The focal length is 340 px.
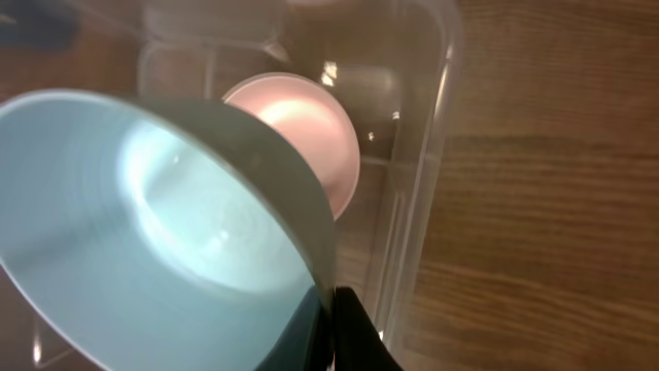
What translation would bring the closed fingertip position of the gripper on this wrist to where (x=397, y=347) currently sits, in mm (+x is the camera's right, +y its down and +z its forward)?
(67, 117, 214)

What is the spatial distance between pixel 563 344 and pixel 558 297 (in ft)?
0.140

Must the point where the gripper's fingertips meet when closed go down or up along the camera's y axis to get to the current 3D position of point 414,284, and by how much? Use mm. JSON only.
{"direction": "down", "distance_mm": 55}

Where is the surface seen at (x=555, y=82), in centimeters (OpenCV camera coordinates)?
(17.6, -7.8, 25.5)

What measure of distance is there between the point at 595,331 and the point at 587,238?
8.0 cm

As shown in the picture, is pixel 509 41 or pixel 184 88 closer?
pixel 509 41

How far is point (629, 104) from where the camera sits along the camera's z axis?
0.247 m

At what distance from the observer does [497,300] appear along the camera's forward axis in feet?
0.937

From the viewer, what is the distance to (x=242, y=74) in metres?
0.300

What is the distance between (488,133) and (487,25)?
84 millimetres

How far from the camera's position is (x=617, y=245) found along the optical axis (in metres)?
0.262

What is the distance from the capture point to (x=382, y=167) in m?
0.289

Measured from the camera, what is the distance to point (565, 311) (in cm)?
27.6

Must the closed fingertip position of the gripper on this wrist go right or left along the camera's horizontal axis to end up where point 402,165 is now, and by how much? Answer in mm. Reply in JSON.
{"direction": "right", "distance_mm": 65}

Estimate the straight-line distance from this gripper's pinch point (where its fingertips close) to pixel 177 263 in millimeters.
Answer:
74

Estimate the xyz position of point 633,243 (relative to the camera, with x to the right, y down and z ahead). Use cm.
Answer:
(24.1, 4.7, 26.0)

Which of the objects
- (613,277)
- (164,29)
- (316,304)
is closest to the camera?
(316,304)

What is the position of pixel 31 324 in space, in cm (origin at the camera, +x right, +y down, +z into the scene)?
(-34.4, 16.3, 38.6)

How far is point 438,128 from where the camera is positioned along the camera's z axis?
0.276 metres

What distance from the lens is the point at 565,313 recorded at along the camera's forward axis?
0.276 m

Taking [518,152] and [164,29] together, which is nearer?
[518,152]

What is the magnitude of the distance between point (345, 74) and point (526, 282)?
0.233 m

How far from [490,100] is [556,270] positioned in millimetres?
150

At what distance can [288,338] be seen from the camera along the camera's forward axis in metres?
0.064

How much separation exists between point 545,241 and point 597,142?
0.086 meters

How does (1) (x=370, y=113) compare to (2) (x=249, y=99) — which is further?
(1) (x=370, y=113)

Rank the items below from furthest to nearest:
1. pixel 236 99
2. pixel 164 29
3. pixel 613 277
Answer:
pixel 164 29
pixel 613 277
pixel 236 99
